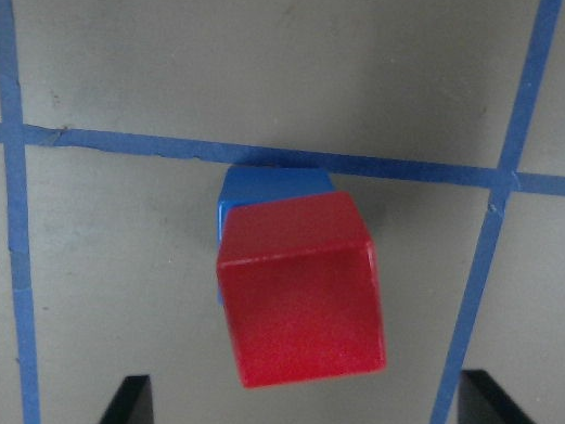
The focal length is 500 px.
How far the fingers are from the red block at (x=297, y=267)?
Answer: 4.0 cm in a straight line.
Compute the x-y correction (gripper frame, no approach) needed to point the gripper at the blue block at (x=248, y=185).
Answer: It's 1.9 cm to the left and 5.9 cm up.
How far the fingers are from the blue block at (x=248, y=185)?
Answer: 8.8 cm in a straight line.
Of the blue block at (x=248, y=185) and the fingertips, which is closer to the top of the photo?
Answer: The blue block at (x=248, y=185) is closer to the top edge than the fingertips.
